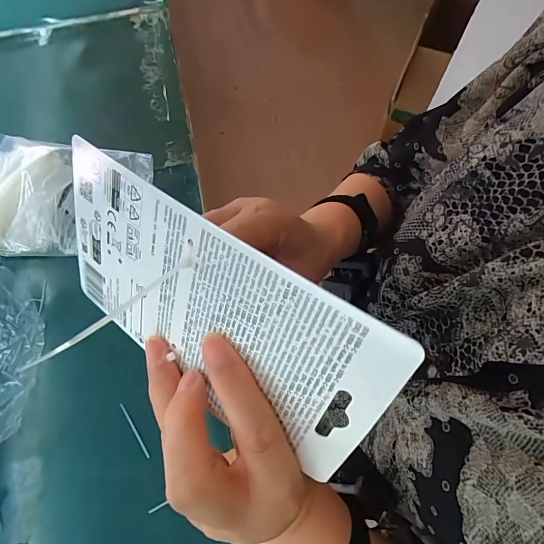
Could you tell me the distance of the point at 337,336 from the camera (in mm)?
123

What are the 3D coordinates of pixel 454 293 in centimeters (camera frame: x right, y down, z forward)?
(11.2, 1.3, 21.6)

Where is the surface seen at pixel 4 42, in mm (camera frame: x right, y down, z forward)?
(-483, -414, 635)

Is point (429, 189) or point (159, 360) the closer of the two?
point (159, 360)

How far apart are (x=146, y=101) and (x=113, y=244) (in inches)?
19.62

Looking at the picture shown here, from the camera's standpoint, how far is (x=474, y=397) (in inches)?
8.03

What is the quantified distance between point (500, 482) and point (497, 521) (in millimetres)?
23

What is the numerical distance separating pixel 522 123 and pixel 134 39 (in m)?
0.691

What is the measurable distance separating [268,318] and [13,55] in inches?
32.40

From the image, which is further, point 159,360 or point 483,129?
point 483,129

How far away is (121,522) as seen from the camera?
37.5 centimetres

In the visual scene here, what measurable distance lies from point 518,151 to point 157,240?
0.206 meters

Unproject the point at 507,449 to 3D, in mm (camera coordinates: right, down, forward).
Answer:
(130, 98, 194)

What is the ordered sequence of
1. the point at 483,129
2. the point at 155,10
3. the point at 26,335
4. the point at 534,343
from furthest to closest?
the point at 155,10
the point at 26,335
the point at 483,129
the point at 534,343

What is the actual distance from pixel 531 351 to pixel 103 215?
22.1cm

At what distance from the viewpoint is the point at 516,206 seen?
19.7 centimetres

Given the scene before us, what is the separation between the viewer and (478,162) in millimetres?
224

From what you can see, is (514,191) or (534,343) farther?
(514,191)

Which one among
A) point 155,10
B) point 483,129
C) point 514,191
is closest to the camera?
point 514,191

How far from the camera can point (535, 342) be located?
0.172m

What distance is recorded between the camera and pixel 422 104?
1103mm

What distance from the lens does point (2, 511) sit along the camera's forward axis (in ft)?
1.192

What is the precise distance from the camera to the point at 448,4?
1248mm
